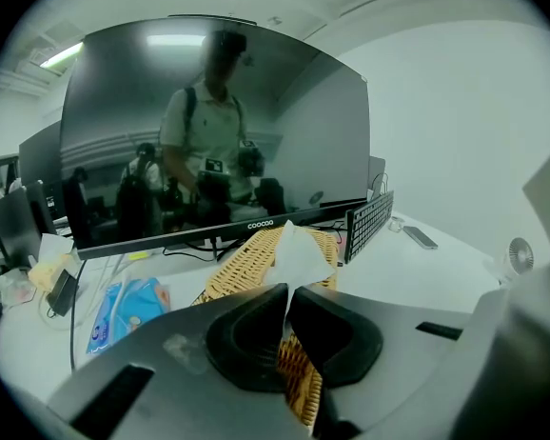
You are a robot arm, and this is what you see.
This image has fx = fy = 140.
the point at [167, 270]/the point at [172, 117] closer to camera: point at [172, 117]
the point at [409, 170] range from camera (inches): 20
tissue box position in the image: [249, 257]
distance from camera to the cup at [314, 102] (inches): can't see any cup
